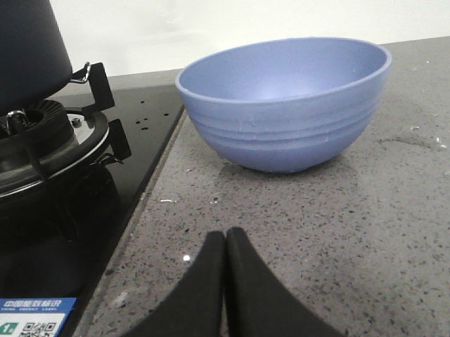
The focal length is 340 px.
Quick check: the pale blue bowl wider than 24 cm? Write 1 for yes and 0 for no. 0
